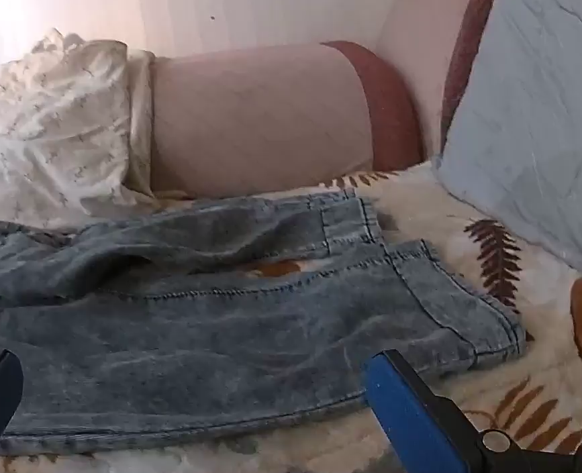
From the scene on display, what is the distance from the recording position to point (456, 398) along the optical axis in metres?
0.244

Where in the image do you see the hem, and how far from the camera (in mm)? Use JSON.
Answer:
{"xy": [487, 321], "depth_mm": 300}

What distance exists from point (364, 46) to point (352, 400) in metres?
0.834

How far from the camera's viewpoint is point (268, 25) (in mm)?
811

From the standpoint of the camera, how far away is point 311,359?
275 mm

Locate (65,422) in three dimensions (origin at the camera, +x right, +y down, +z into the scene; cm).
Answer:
(-13.6, 12.1, 21.3)

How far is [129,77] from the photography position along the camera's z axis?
572 mm

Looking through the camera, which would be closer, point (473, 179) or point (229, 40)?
point (473, 179)

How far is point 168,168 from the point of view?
0.586 metres

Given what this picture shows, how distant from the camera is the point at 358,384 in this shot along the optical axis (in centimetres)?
25.6

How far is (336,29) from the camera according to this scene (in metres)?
0.843

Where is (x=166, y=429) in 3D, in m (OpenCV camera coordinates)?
(-0.069, 0.118, 0.221)

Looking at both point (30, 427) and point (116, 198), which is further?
point (116, 198)

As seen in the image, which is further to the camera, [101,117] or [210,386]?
[101,117]

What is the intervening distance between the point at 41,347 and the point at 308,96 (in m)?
0.523

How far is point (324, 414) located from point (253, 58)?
1.968 feet

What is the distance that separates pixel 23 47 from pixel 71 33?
12.0 centimetres

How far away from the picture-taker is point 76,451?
20.4 cm
